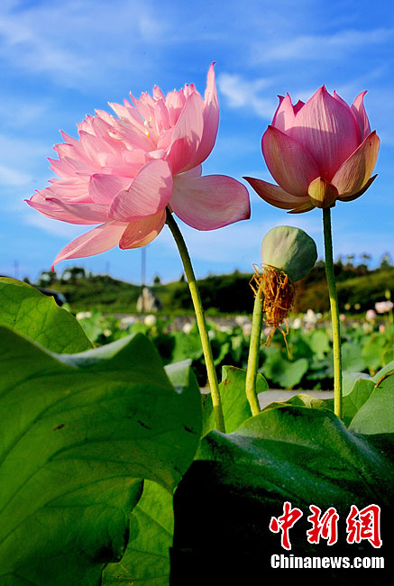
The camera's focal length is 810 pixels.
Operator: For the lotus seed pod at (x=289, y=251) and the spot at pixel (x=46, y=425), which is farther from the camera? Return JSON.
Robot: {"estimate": "lotus seed pod at (x=289, y=251)"}
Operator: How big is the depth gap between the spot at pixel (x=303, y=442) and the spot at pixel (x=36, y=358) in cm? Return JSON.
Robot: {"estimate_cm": 8.8}
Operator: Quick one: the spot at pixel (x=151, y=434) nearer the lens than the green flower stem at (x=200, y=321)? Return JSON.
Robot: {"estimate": true}
